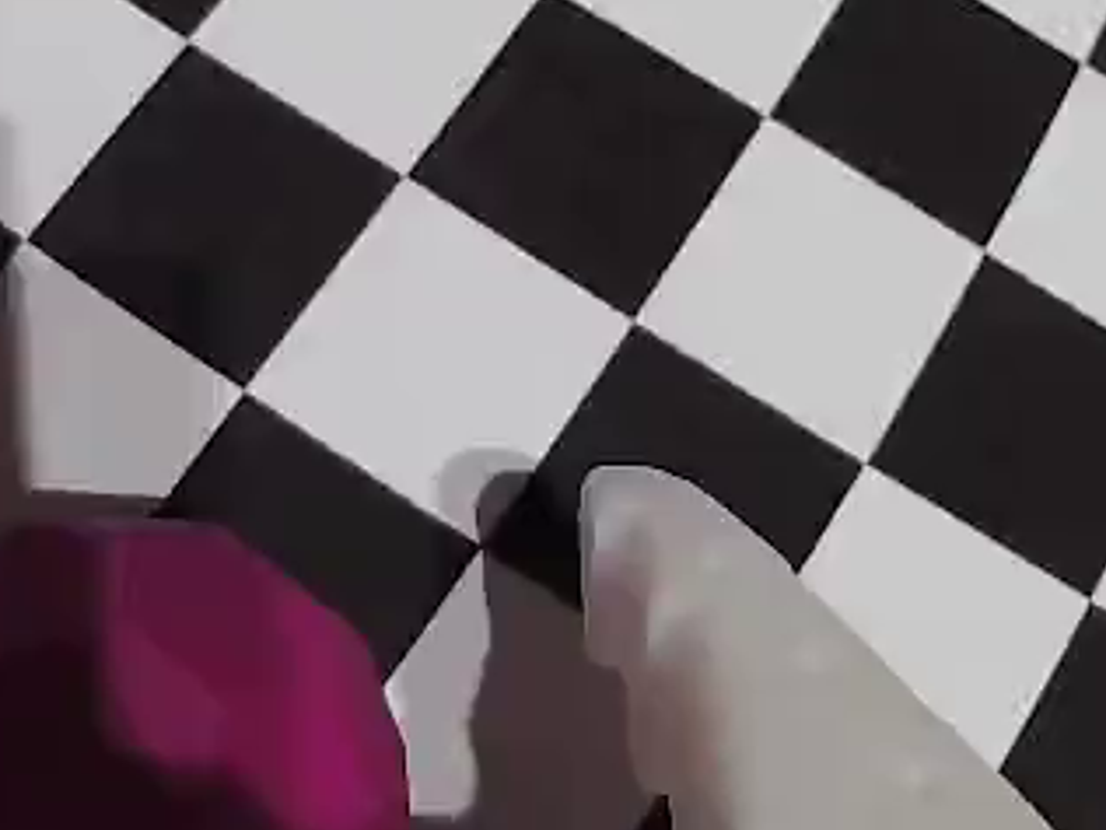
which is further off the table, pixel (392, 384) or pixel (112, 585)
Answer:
pixel (112, 585)
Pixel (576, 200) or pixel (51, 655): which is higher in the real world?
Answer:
pixel (51, 655)
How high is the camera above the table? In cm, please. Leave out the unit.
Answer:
13.0
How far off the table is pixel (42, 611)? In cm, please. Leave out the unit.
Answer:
3.0
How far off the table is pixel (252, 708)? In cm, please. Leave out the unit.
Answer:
3.0
